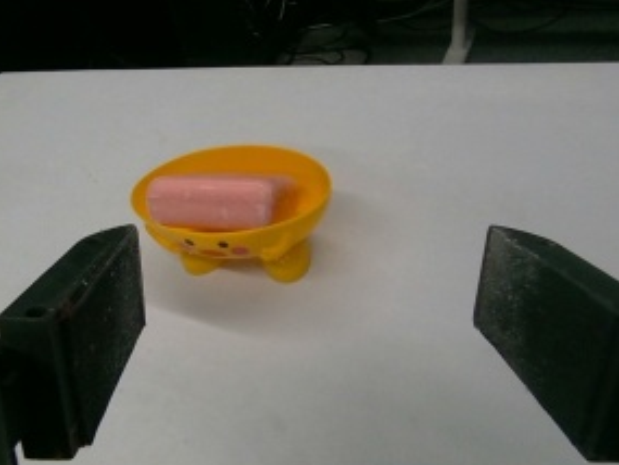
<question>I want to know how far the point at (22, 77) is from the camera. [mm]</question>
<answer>Close to 601 mm.</answer>
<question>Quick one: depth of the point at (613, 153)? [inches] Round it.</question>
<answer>12 in from the camera.</answer>
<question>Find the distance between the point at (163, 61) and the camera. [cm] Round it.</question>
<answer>Roughly 153 cm from the viewpoint.</answer>
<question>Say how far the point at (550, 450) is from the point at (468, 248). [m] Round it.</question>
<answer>Looks like 0.11 m.</answer>
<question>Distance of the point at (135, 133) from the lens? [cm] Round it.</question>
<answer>Around 44 cm.</answer>
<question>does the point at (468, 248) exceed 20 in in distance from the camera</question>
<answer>no</answer>
